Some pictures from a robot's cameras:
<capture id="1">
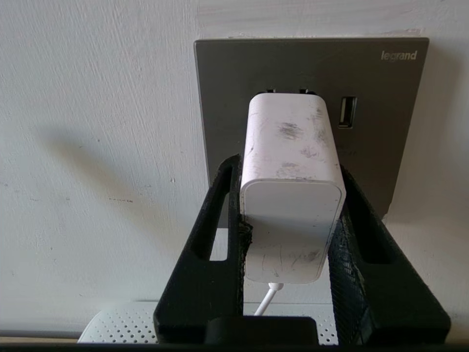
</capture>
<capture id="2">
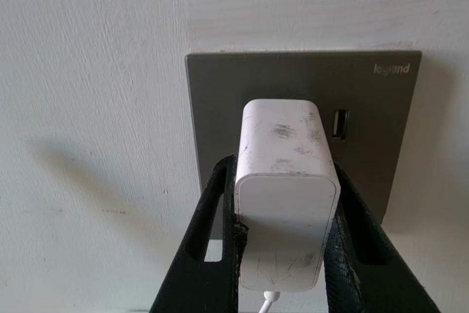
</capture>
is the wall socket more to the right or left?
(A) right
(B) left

(A)

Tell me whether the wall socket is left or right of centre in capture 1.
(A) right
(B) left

(A)

